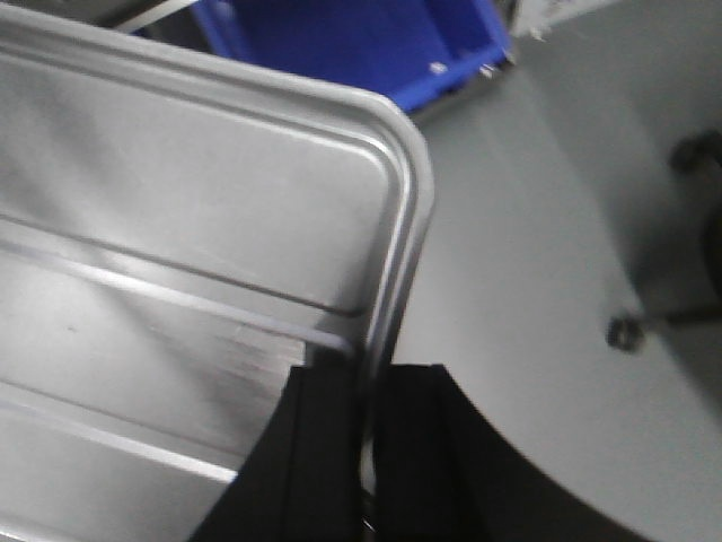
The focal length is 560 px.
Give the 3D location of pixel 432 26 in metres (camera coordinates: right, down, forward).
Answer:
(0.114, -0.358, 0.888)

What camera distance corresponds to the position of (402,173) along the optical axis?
12.1cm

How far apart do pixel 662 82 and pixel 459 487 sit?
122.2 centimetres

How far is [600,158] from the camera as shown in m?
1.021

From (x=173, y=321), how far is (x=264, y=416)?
0.033 metres

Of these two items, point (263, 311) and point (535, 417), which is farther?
point (535, 417)

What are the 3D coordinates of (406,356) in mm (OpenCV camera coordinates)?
(100, 224, 1205)

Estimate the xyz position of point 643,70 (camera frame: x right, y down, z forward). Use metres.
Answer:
(0.544, -0.350, 1.081)

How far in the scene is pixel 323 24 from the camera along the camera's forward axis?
107.7 centimetres

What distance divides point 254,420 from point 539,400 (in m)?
0.890

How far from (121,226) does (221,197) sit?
26 mm

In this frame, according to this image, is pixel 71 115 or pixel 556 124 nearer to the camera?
pixel 71 115

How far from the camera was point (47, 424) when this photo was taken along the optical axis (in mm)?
143

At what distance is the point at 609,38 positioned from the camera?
3.616 ft

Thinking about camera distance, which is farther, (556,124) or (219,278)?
(556,124)

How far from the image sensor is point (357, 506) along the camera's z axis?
0.076m

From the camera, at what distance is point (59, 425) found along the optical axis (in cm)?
14.2

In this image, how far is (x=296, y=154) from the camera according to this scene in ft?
0.417

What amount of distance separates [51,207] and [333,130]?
73 mm

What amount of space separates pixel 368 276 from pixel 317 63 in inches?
36.84

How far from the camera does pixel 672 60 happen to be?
1.111m
